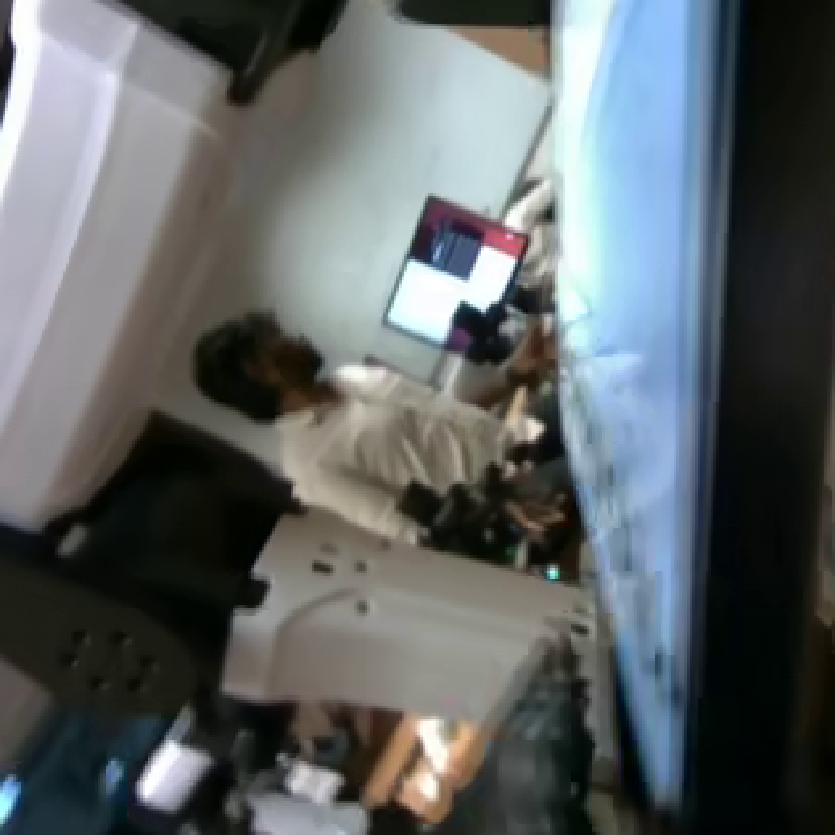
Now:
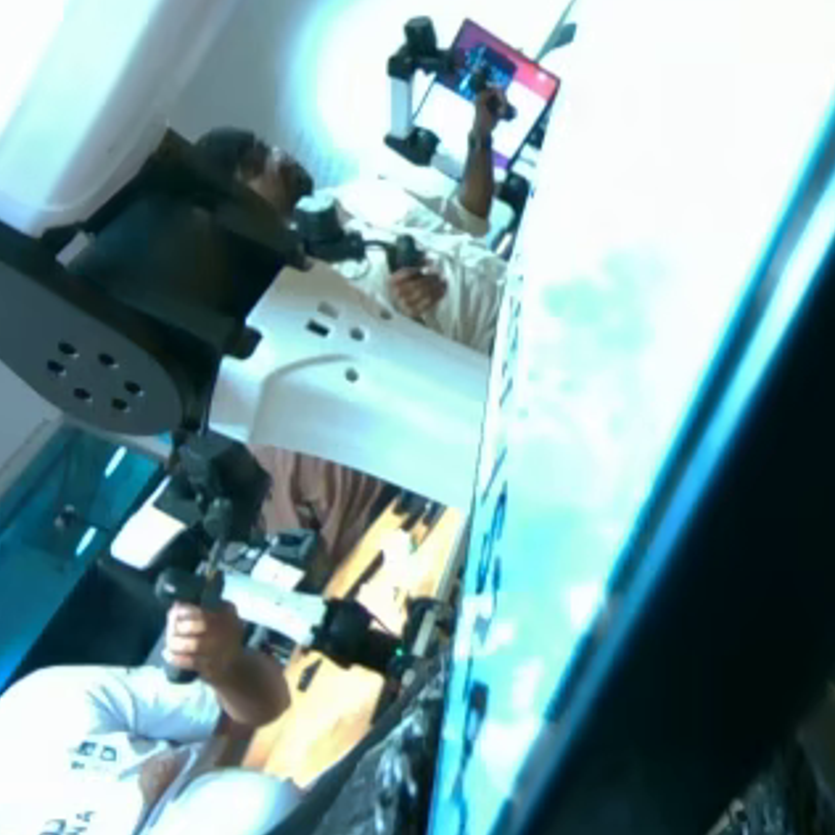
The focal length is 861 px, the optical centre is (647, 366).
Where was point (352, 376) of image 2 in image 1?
[363, 608]
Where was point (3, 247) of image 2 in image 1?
[7, 548]
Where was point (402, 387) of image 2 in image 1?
[412, 609]
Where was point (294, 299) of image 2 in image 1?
[295, 544]
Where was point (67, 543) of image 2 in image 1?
[91, 787]
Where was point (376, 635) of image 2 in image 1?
out of view
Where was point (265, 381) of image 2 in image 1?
[279, 629]
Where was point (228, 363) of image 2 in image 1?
[239, 617]
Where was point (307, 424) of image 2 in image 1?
[324, 665]
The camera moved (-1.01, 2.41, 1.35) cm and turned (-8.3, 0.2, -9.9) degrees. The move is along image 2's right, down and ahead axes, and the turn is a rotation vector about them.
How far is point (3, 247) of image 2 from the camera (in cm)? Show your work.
Same point in image 1: (7, 548)
Lens distortion: too large to triangulate
Depth by eye ≈ 27.2 cm
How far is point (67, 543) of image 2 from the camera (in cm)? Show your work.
Same point in image 1: (91, 787)
Lens distortion: too large to triangulate
Depth by eye ≈ 422.2 cm
